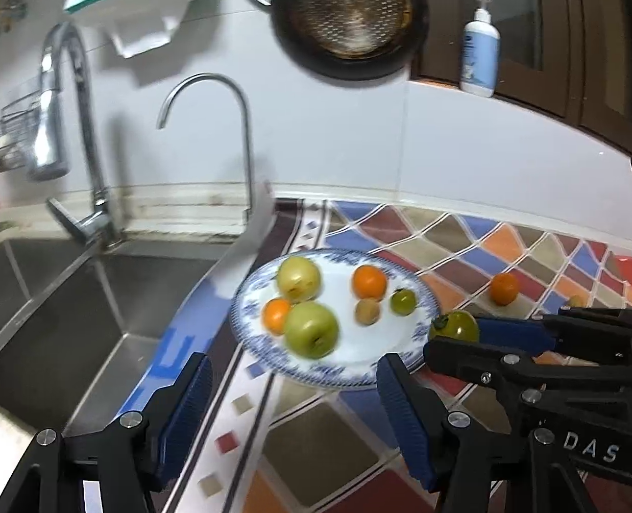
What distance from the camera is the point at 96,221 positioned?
41.9cm

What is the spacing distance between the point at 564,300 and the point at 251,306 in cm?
44.5

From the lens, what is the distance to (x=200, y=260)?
1.463 ft

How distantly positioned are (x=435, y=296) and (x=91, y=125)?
54.8cm

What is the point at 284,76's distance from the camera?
42.1 centimetres

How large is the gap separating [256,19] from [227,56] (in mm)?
76

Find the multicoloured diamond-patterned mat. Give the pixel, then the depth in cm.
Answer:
(349, 508), 15.3 cm

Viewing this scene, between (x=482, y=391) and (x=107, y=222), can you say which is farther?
(x=107, y=222)

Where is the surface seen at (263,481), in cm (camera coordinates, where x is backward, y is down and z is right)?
(-16.7, 14.9, -3.3)

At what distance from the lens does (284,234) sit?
475 mm

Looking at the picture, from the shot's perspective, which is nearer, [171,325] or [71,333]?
[171,325]

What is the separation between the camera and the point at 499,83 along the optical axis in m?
0.443

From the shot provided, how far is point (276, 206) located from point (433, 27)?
0.429 metres

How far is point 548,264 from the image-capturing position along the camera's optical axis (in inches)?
17.73

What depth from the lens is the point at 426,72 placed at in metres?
0.457

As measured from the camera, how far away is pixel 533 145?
43.1 centimetres

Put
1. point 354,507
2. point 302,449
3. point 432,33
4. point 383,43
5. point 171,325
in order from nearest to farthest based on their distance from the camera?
point 354,507, point 302,449, point 171,325, point 383,43, point 432,33

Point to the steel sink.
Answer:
[43, 299]

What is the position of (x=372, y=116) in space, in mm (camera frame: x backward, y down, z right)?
(-445, -217, 89)
